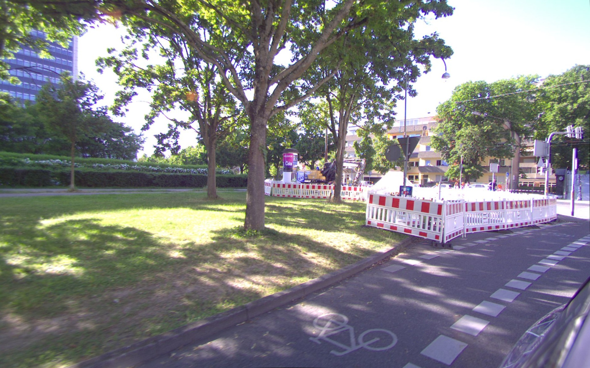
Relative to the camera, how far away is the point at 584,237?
8673mm

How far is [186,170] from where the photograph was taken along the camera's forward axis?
35233 mm

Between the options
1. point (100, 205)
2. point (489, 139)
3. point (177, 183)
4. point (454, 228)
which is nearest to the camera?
point (454, 228)

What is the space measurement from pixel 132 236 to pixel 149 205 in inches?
277

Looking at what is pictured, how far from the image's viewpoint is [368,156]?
2972cm

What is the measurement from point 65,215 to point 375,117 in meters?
18.0

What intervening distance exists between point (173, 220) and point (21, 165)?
22.7m

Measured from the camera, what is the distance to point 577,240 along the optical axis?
8.34 metres

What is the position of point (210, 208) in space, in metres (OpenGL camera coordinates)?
(-3.31, -1.09, -12.60)

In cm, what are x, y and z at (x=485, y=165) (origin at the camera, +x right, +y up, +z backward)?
(3059, 227, -4788)

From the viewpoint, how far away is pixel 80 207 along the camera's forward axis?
11.9 meters

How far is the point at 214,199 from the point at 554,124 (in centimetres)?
6083

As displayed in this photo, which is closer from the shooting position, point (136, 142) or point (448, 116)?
point (136, 142)

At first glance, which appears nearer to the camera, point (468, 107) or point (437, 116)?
point (468, 107)

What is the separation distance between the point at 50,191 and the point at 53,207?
8.35 metres

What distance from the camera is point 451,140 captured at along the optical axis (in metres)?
52.9

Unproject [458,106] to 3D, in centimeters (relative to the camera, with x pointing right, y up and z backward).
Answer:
(2544, 1083, -4624)

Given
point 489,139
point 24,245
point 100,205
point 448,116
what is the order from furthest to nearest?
point 448,116
point 489,139
point 100,205
point 24,245

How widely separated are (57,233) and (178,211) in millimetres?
4536

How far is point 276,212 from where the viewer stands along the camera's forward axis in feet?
38.2

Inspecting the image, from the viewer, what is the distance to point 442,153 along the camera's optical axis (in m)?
55.7

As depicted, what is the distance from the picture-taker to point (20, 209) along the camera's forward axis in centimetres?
1069

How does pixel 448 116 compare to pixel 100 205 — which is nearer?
pixel 100 205
